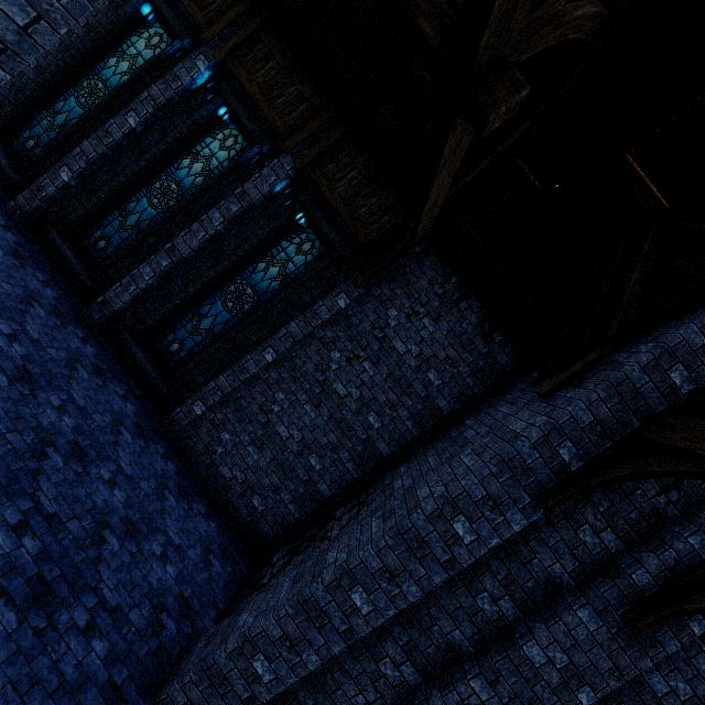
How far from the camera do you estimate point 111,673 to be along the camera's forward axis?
13.8 ft

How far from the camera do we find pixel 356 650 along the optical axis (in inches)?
177

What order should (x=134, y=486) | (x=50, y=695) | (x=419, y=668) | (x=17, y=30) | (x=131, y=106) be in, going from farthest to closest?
(x=131, y=106)
(x=134, y=486)
(x=419, y=668)
(x=50, y=695)
(x=17, y=30)

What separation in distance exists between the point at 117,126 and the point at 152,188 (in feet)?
4.44

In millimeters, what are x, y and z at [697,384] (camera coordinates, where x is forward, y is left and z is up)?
(3943, -3863, -364)

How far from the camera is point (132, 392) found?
7.72 m

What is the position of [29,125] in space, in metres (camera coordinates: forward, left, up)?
(8.45, 7.75, 5.45)

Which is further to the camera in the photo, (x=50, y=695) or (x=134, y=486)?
(x=134, y=486)

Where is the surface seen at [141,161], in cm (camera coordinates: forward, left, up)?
(789, 472, 428)

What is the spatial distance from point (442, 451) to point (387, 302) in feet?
10.4

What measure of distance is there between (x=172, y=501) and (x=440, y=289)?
675cm

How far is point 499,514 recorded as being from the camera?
4090 mm

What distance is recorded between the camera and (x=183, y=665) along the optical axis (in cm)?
464

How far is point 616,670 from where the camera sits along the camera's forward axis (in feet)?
13.1

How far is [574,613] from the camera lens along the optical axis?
13.3 ft

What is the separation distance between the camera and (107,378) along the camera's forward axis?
7324mm

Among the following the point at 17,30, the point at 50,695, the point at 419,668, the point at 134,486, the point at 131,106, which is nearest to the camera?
the point at 17,30

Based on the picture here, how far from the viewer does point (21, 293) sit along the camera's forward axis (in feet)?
22.2

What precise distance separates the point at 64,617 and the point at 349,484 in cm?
474

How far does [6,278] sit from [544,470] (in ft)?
31.4

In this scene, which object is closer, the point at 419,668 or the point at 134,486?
the point at 419,668

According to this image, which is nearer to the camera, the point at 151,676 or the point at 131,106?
the point at 151,676

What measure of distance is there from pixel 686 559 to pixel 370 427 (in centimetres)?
492
